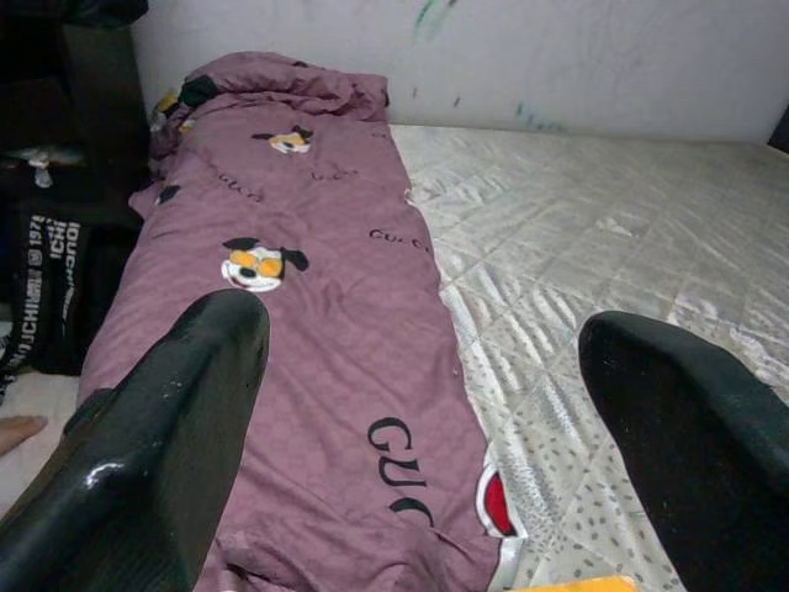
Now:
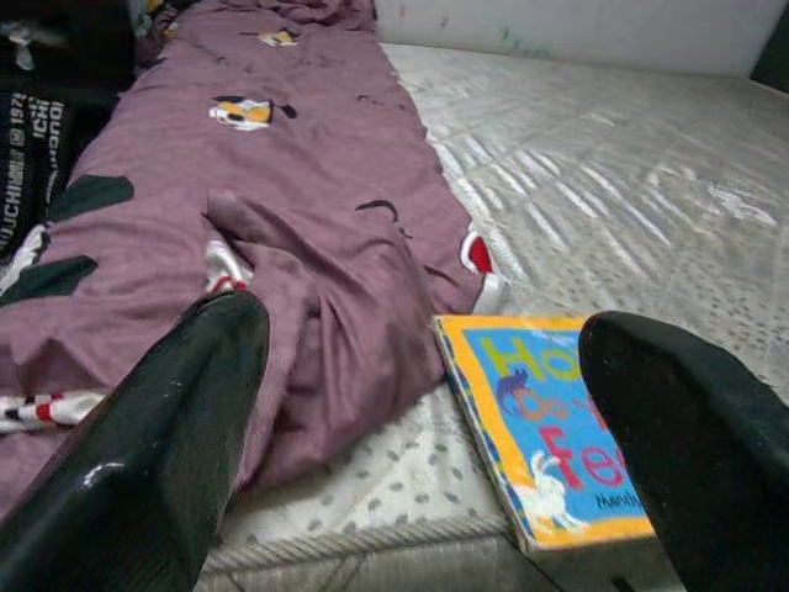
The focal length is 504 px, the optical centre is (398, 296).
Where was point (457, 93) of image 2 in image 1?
[471, 197]
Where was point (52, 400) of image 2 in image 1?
out of view
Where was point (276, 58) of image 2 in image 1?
[289, 174]
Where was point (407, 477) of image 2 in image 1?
out of view
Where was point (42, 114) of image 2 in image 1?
[59, 235]
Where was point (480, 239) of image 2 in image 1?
[496, 476]
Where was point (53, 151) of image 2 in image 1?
[70, 270]
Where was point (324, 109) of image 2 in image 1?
[337, 255]
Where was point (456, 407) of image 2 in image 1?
out of view
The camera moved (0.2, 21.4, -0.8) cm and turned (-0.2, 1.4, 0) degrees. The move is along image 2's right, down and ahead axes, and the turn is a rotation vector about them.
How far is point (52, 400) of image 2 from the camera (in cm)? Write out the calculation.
Same point in image 1: out of view, so can't triangulate
Depth by eye ≈ 25.9 cm
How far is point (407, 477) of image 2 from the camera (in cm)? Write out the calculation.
Same point in image 1: out of view, so can't triangulate
Depth by eye ≈ 29.0 cm
